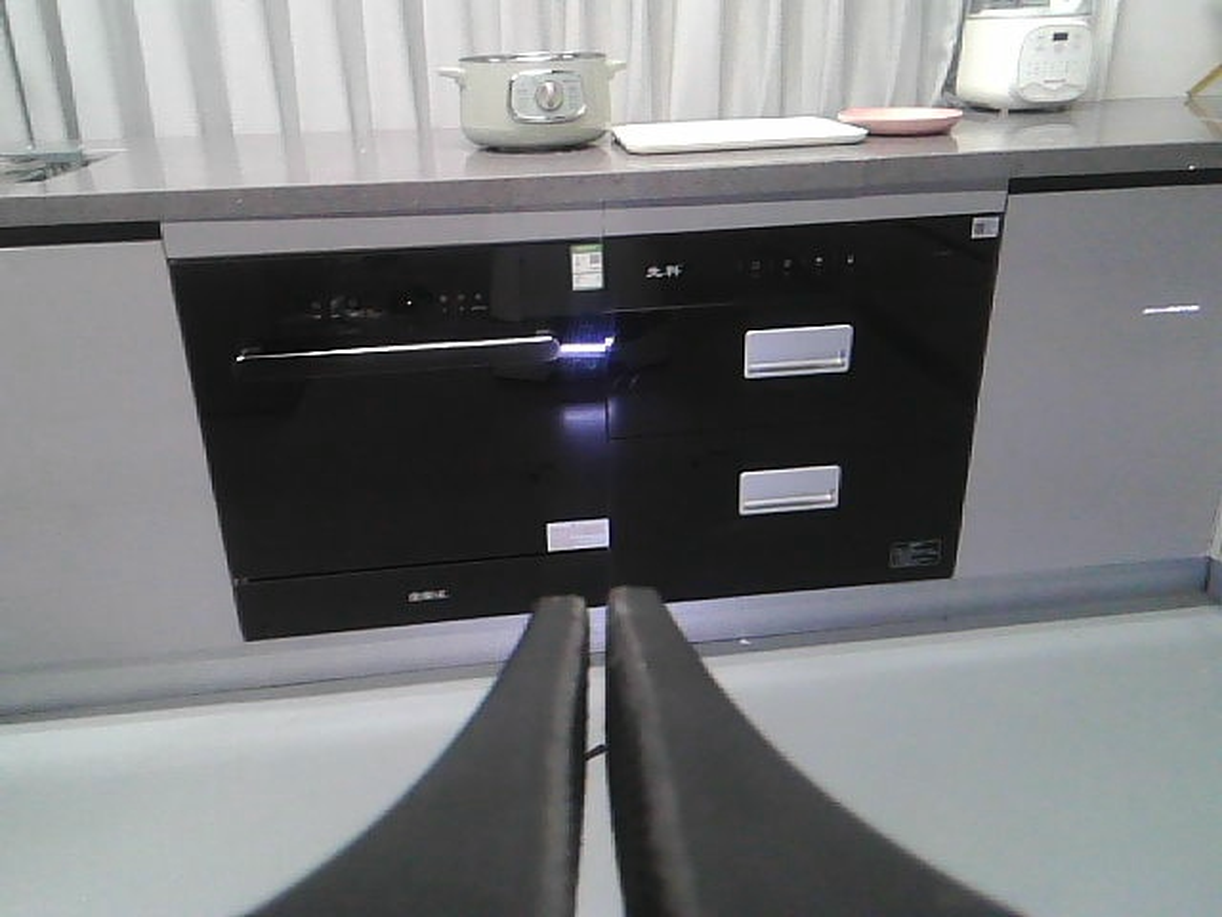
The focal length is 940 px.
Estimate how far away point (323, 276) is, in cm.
128.4
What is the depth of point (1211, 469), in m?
1.591
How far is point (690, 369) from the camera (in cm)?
140.8
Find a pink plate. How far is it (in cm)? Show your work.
Pixel: (902, 123)
Opposite edges: (841, 121), (957, 121)
Apparent size = 957 - 841 = 116 px
Actual size ≈ 17.8 cm
Distance from the camera = focal length × actual size / apparent size = 940 × 17.8 / 116 = 144.2 cm
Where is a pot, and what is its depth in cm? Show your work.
Pixel: (541, 100)
Opposite edges: (461, 100), (608, 100)
Apparent size = 608 - 461 = 147 px
Actual size ≈ 22.9 cm
Distance from the camera = focal length × actual size / apparent size = 940 × 22.9 / 147 = 146.4 cm
